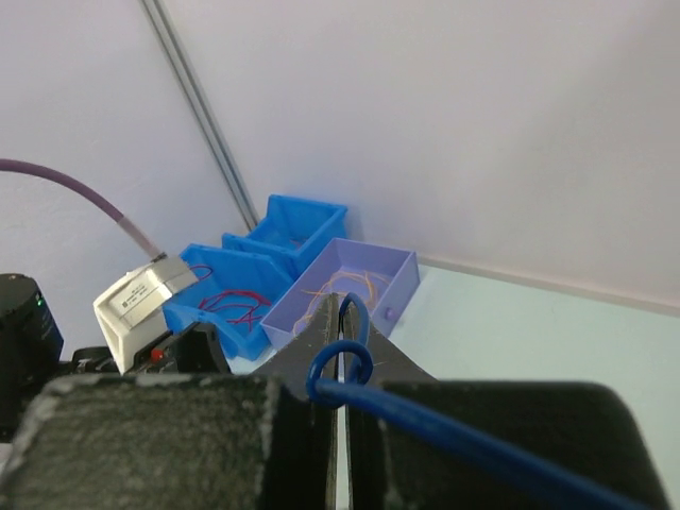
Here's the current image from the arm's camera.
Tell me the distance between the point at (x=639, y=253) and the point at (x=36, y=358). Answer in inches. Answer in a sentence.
The direct distance between the point at (x=639, y=253) and the point at (x=36, y=358) works out to 26.7 in.
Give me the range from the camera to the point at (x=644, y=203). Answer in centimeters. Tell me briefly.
The depth of the point at (x=644, y=203) is 51.9 cm.
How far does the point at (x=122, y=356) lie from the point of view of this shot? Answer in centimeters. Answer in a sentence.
From the lens, the point at (x=122, y=356) is about 25.3 cm away.
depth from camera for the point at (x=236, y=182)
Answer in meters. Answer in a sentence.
The camera is separated from the point at (x=236, y=182) by 0.961 m.
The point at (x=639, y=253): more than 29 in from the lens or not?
No
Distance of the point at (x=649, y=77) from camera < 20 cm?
No
